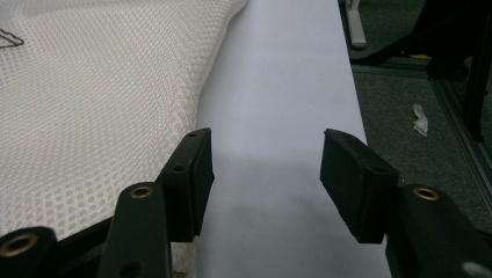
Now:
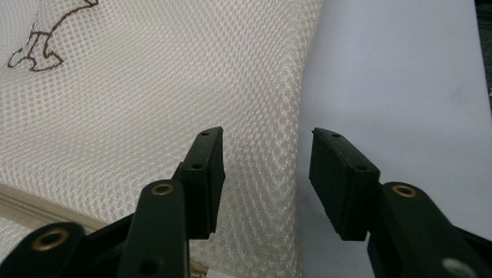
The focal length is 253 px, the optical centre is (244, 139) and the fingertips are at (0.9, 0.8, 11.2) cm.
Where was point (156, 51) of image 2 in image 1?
[76, 81]
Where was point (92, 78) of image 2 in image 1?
[8, 107]
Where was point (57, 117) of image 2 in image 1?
out of view
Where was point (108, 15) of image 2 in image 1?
[33, 53]
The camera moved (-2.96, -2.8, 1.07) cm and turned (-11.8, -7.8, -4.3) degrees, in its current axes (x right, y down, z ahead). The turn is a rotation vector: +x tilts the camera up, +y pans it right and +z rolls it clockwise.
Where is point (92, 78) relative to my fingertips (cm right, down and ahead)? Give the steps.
Same point in image 1: (8, 107)
Lens distortion: small
Without the rotation = (8, 107) rotated by (11.8, 7.8, 4.3) degrees = (60, 43)
Shift in y = 43 − 78 = -35 px
Pixels from centre = 43 − 139 = -96 px
Depth = (focal length × move down − pixels from centre × move ahead) ÷ shift = (253 × (-2.8) − (-96) × 1.07) ÷ (-35) = (-708.4 − (-102.72)) ÷ (-35) = -605.68 ÷ (-35) = 17.3 cm
Right of the camera ≈ -10.6 cm
Down from the camera ≈ -4.3 cm
Offset = (right, down, depth) − fingertips = (-10.6, -4.3, 17.3) − (0.9, 0.8, 11.2) = (-11.5, -5.1, 6.1) cm
Would closing now pinch that exact spot? no
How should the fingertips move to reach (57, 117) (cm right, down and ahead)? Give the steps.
Same point in image 1: out of view, so can't triangulate
Depth by eye ≈ 16.1 cm
Right of the camera ≈ -12.1 cm
Down from the camera ≈ -1.4 cm
Offset = (right, down, depth) − fingertips = (-12.1, -1.4, 16.1) − (0.9, 0.8, 11.2) = (-13.0, -2.2, 4.9) cm
Would closing now pinch that exact spot? no
